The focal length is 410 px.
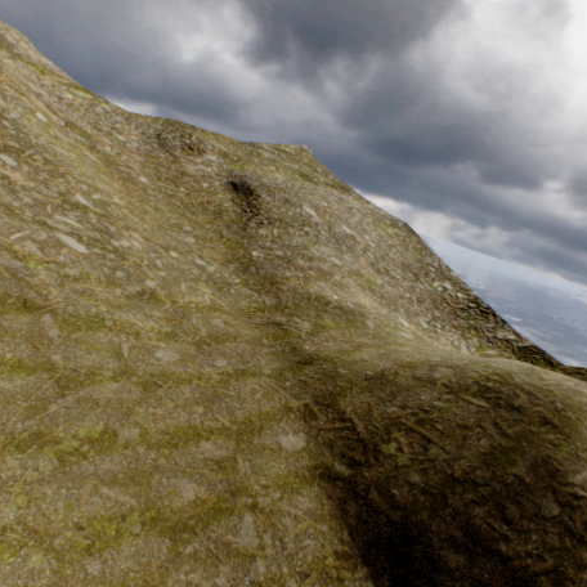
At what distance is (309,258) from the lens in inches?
1313

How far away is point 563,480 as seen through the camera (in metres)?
13.6

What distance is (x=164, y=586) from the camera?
35.6 feet

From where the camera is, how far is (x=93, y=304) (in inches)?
740

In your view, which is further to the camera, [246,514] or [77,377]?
[77,377]

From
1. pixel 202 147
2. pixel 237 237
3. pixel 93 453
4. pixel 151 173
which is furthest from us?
pixel 202 147

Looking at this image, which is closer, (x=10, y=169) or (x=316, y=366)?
(x=316, y=366)

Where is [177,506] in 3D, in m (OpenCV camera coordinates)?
(-3.77, 6.90, 12.82)

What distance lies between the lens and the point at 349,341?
76.1 ft

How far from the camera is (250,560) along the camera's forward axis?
12.1m

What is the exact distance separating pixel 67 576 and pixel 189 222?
26155 mm

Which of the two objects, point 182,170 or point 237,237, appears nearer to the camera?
point 237,237

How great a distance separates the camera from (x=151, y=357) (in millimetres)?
18075

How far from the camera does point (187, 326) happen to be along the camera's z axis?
2130 cm

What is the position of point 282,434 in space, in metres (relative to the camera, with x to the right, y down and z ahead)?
(-0.45, 5.73, 16.31)

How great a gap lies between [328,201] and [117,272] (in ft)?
97.3

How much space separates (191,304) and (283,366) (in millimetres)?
6609

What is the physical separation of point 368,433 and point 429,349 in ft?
28.6

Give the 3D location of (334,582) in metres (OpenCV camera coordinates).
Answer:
(1.22, 8.78, 11.98)

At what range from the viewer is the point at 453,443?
1510 cm

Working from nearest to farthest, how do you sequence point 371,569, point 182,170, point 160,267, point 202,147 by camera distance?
1. point 371,569
2. point 160,267
3. point 182,170
4. point 202,147

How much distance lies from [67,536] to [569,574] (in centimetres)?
1440

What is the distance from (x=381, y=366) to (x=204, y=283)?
12177 millimetres
